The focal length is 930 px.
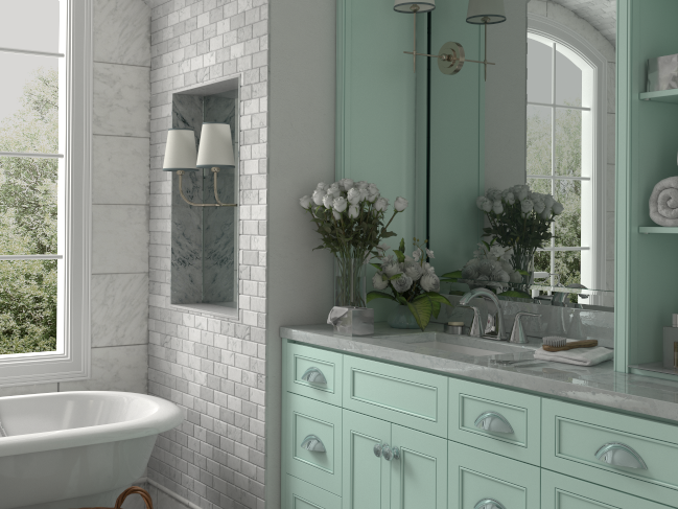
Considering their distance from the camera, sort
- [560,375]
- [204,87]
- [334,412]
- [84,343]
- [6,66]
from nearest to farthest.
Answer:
1. [560,375]
2. [334,412]
3. [204,87]
4. [84,343]
5. [6,66]

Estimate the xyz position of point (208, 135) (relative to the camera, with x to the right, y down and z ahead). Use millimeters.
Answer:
(-598, -546, 4193)

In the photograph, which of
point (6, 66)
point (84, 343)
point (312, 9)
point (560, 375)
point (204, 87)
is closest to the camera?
point (560, 375)

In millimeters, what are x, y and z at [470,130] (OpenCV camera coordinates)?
(575, -547, 4096)

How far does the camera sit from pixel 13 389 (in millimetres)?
4546

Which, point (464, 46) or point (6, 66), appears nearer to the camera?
point (464, 46)

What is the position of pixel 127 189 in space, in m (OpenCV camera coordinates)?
(-1.13, -0.35, 4.87)

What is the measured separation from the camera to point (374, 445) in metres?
3.45

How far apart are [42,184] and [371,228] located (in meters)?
6.67

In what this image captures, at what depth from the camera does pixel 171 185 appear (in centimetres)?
471

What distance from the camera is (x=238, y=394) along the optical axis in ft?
13.7

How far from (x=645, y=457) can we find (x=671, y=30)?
136 centimetres

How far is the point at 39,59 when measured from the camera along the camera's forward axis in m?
9.60

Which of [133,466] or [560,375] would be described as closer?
[560,375]

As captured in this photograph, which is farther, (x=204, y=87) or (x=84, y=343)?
(x=84, y=343)

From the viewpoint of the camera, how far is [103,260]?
15.8 feet

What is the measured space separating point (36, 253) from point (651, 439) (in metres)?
8.20

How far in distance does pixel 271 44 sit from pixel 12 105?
20.9ft

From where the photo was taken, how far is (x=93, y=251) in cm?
477

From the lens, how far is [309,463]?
12.7 feet

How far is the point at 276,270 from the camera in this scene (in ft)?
13.2

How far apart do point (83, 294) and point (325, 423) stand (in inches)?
65.6

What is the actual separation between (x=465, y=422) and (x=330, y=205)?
43.5 inches
